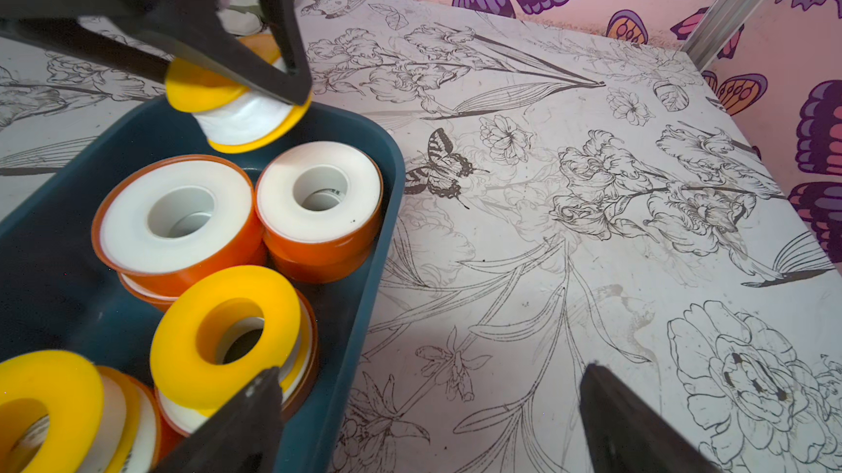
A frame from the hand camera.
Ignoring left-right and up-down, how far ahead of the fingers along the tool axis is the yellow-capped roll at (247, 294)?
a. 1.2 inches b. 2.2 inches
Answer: b
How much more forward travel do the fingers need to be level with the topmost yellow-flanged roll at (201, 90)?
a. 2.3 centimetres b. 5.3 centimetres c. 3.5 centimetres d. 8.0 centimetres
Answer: d
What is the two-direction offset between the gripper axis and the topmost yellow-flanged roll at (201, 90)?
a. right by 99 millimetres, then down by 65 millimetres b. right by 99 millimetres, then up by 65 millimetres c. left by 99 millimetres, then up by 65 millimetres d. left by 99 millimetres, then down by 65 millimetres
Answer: c
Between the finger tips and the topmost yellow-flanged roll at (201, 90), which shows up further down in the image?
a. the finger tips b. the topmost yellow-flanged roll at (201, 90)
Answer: a
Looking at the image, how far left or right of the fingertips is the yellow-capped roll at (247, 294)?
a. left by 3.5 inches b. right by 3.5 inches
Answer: a
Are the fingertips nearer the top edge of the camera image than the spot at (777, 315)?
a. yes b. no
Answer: b
